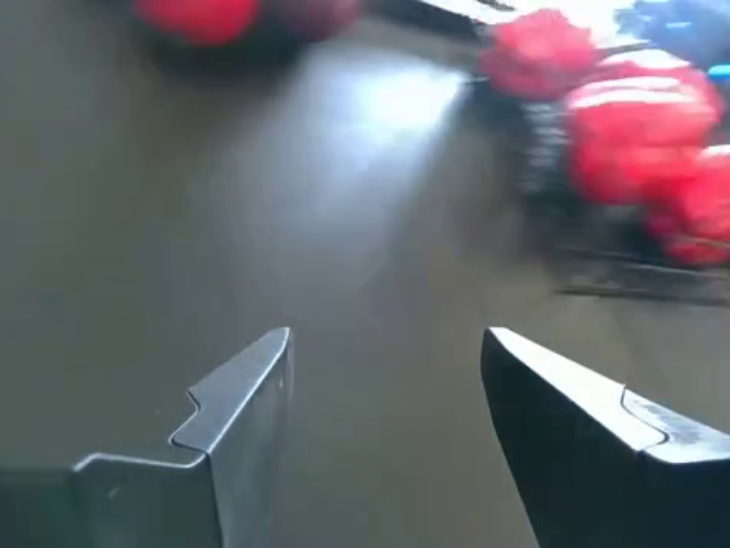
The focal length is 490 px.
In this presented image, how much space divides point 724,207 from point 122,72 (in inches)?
14.94

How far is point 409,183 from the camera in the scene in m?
0.310

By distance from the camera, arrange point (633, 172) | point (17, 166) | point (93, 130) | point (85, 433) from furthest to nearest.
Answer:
point (633, 172) → point (93, 130) → point (17, 166) → point (85, 433)

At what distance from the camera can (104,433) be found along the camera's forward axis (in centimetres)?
16.4

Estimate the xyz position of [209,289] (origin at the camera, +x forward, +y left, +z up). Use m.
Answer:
(0.212, 0.067, -0.007)

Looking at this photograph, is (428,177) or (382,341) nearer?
(382,341)

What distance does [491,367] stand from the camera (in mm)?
103

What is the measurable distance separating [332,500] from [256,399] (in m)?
0.124

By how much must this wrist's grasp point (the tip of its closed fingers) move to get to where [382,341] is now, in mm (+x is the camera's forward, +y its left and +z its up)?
(122, 0, -13)

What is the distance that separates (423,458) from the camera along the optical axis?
0.672 ft

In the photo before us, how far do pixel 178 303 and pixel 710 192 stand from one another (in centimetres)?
33.2

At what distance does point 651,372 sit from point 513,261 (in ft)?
0.343

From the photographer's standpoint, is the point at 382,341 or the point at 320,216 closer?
the point at 382,341

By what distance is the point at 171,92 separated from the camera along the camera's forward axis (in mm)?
277

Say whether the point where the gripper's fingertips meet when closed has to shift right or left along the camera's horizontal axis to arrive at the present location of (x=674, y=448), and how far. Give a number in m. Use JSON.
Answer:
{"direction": "right", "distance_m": 0.029}

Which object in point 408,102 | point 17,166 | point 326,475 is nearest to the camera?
point 326,475

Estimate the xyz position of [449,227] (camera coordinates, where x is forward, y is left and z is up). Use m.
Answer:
(0.300, -0.051, 0.028)

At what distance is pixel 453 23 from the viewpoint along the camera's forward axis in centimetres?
46.5

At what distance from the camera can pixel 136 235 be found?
213mm

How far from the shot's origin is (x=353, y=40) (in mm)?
394

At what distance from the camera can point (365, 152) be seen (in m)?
0.311

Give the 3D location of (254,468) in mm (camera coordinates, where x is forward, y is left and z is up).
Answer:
(76, 17, -30)

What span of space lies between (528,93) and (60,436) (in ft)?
1.205

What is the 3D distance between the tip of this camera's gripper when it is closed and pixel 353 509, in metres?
0.101

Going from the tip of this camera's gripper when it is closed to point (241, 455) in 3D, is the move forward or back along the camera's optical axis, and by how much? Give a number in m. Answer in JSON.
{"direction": "back", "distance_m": 0.040}
